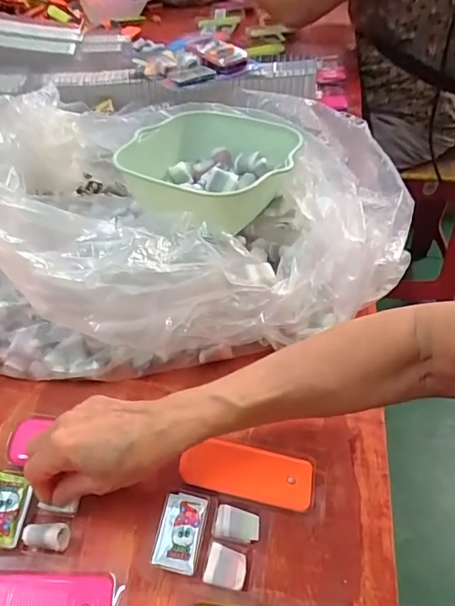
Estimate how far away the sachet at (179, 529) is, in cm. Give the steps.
Opposite edges: (187, 493), (171, 572)
True size parallel to the image plane ≈ 5.9 cm
Size in the image = √((187 - 171)² + (572 - 493)²) = 81 px
Focal length ≈ 470 px
Depth = focal length × true size / size in the image = 470 × 5.9 / 81 = 34.2 cm
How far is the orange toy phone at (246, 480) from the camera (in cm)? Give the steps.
Opposite edges: (180, 458), (313, 490)
True size parallel to the image plane ≈ 10.9 cm
Size in the image = √((313 - 180)² + (490 - 458)²) = 137 px
Depth = focal length × true size / size in the image = 470 × 10.9 / 137 = 37.4 cm
